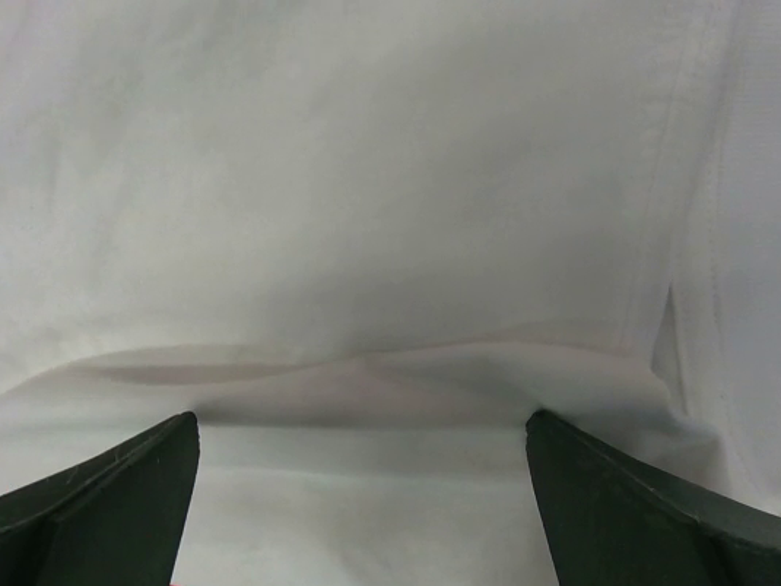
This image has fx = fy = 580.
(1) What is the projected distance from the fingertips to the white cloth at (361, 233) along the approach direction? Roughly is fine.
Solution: 3 centimetres
